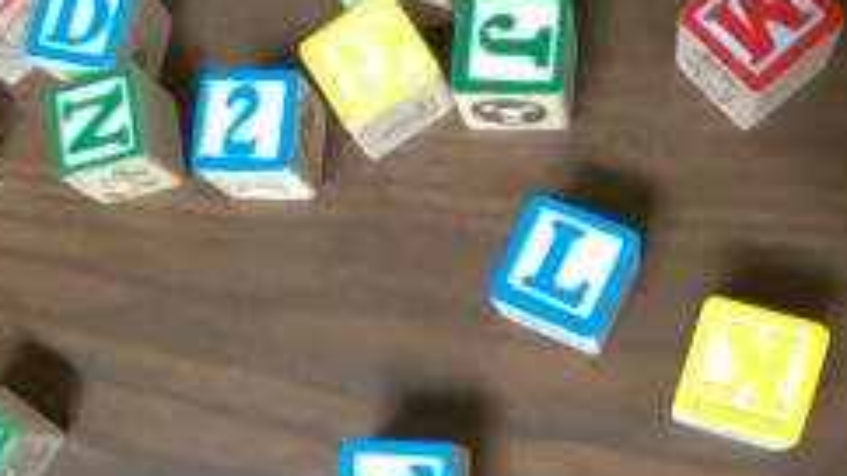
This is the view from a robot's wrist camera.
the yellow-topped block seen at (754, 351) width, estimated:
30 millimetres
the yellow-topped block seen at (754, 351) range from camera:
274 millimetres
